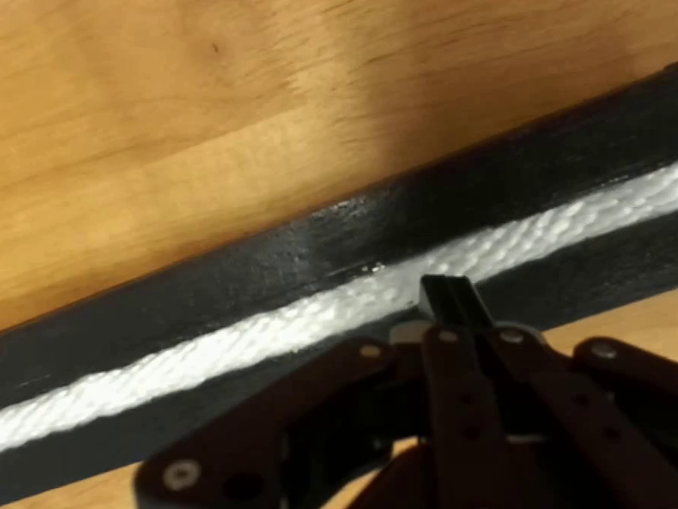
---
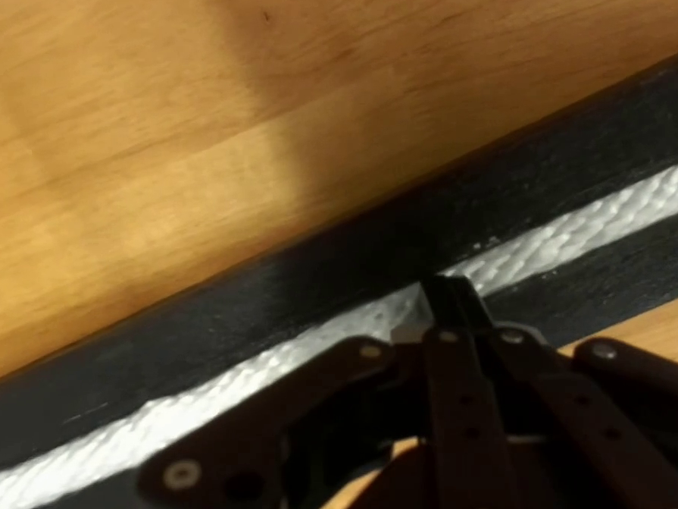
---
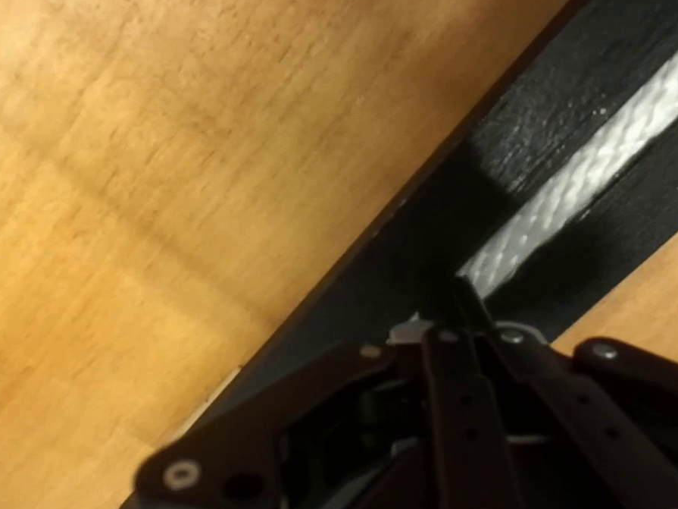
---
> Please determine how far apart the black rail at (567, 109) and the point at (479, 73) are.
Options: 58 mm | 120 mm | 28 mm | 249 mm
58 mm
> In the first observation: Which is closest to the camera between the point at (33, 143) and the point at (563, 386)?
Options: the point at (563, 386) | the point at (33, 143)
the point at (563, 386)
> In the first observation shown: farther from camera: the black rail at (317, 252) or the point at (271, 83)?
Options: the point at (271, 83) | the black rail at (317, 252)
the point at (271, 83)
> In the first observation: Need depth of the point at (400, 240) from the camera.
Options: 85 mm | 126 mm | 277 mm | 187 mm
187 mm
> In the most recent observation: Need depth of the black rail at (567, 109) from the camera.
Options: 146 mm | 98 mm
146 mm
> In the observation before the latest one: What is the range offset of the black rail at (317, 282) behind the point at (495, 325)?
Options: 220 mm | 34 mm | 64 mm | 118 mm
34 mm
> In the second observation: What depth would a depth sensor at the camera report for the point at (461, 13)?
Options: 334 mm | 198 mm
198 mm
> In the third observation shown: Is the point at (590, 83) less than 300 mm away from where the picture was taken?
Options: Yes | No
Yes
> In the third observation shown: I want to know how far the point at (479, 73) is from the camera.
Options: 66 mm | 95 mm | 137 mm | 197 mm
197 mm
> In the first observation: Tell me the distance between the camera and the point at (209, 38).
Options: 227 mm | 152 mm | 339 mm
227 mm
